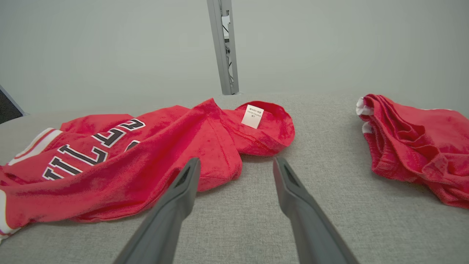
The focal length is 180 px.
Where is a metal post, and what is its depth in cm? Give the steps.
Position in the image: (222, 48)
Edge pixels: (214, 48), (235, 45)
Apparent size = sqrt((235 - 214)^2 + (48 - 45)^2) = 21 px
Actual size: about 7.0 cm
Distance from the camera = focal length * actual size / apparent size = 180 * 7.0 / 21 = 60.0 cm
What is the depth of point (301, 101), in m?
0.352
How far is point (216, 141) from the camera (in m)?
0.218
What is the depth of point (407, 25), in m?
0.517
